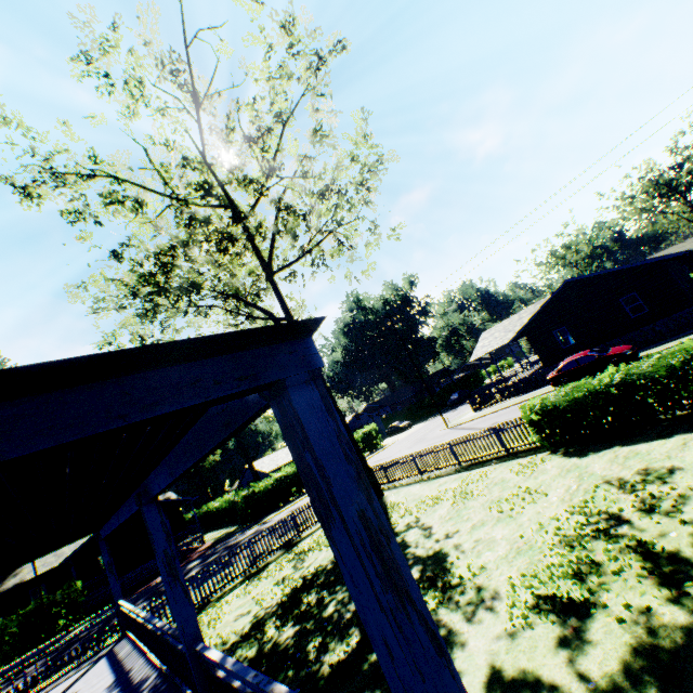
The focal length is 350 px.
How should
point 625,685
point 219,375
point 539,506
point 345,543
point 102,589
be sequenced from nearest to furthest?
point 219,375 < point 345,543 < point 625,685 < point 539,506 < point 102,589

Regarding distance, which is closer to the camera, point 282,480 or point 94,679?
point 94,679

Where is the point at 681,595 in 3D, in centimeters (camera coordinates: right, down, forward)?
(443, 329, 458)

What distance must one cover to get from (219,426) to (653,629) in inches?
230

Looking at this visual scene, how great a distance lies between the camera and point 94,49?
43.2ft

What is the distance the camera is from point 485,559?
301 inches

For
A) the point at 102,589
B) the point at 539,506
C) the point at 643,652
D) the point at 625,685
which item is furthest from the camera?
the point at 102,589

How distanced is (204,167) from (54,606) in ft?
96.1

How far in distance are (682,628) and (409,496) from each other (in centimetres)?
1191

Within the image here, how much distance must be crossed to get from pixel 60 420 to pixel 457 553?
9483 mm

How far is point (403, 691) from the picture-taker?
162 cm

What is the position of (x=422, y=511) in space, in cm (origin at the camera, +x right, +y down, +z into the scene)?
(280, 606, 1271)

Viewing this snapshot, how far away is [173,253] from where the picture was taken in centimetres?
1797

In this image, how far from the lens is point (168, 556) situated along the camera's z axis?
5.23 m

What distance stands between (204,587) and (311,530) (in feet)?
18.3

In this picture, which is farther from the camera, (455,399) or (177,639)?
(455,399)

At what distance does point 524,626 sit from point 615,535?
2566mm

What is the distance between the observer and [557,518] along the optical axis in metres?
7.74

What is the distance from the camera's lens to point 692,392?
9.59 metres

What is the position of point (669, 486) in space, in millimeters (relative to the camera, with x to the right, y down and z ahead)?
(6413, 2782, 6875)

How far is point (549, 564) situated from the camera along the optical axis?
645cm

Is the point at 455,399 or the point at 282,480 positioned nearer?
the point at 282,480

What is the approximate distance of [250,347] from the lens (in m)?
1.77
